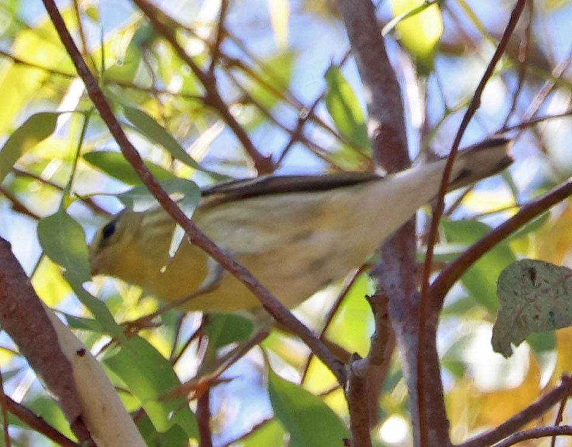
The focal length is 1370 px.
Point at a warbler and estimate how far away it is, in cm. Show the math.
Location: (280, 230)
Edge pixels: (93, 272), (510, 161)
Size in pixels = √((510 - 93)² + (272 - 161)²) = 432 px
Real size ≈ 13.7 cm
Depth = focal length · real size / size in pixels = 1370 · 13.7 / 432 = 43.4 cm
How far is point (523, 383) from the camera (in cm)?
41.1
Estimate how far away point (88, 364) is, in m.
0.299
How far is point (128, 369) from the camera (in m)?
0.336
